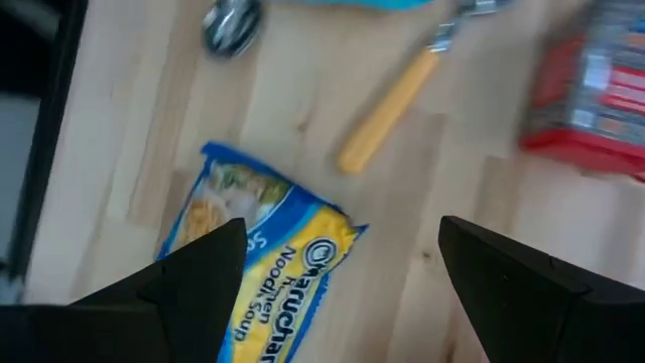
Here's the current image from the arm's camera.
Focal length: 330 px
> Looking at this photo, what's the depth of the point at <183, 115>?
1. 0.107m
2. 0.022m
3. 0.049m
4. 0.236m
4
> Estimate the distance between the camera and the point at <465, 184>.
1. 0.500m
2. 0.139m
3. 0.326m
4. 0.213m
4
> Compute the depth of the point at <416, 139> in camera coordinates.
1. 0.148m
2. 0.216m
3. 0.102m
2
